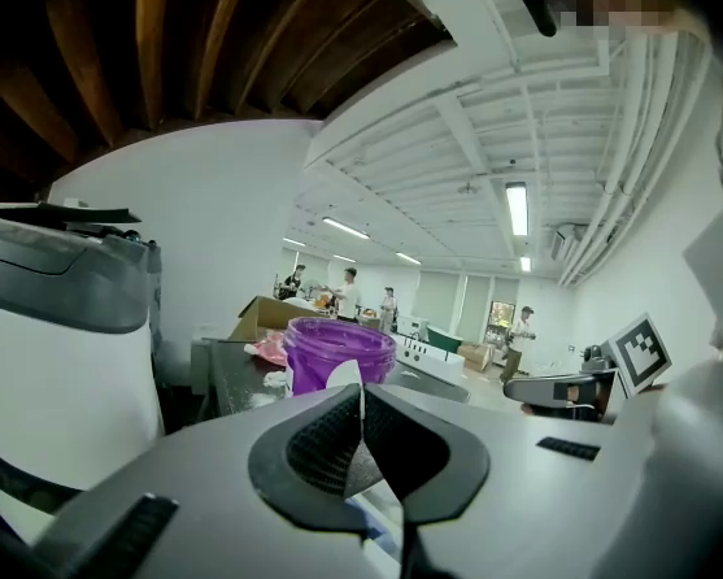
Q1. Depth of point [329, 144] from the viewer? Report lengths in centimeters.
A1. 160

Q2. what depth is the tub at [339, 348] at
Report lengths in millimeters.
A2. 219

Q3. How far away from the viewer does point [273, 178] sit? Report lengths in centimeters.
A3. 132

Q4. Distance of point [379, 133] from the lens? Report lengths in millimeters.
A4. 1612

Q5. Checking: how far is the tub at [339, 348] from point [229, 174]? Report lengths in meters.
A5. 1.50

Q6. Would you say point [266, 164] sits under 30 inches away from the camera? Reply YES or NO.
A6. NO.

